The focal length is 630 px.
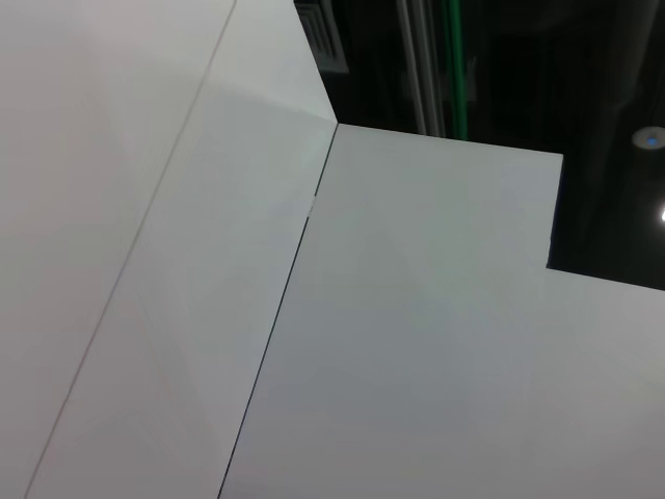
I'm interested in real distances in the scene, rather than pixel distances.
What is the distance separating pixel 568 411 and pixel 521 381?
0.41 meters

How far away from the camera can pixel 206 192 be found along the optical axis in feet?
2.31

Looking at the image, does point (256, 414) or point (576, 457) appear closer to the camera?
point (256, 414)

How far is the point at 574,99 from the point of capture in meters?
2.54

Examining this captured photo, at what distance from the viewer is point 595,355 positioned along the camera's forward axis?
1.24m

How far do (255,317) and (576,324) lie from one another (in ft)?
2.40

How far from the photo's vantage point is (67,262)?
526 millimetres

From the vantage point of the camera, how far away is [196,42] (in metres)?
0.65

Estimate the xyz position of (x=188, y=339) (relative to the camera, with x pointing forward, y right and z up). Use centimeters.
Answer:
(72.0, -15.6, -9.9)

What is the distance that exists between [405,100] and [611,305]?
4.816 ft

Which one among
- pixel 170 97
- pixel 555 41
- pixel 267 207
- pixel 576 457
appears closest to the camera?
pixel 170 97

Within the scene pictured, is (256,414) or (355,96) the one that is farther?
(355,96)

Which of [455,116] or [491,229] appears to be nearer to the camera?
[491,229]

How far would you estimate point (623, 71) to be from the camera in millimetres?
2372

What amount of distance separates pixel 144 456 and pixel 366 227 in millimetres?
465

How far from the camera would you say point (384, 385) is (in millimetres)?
873

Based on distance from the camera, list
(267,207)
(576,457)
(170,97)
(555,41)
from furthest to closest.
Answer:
(555,41)
(576,457)
(267,207)
(170,97)

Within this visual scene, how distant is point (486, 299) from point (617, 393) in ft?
1.58

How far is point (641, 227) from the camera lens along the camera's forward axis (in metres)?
3.03

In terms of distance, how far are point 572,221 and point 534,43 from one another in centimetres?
108.0

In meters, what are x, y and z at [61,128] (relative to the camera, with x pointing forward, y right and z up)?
(0.496, -0.205, 0.097)

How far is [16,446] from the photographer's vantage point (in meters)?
0.51

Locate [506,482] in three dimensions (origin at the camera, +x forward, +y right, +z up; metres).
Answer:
(0.809, 0.229, -0.292)
